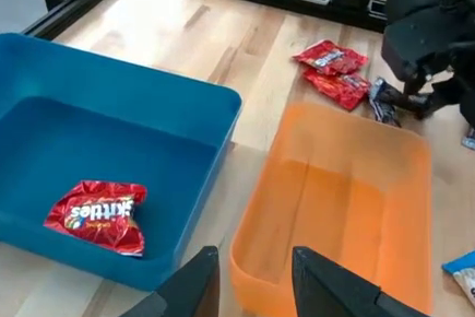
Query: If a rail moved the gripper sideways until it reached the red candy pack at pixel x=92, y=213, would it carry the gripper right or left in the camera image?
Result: left
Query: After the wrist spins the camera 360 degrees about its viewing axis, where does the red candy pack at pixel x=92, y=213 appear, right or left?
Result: left
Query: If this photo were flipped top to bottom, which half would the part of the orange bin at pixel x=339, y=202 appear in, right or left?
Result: right
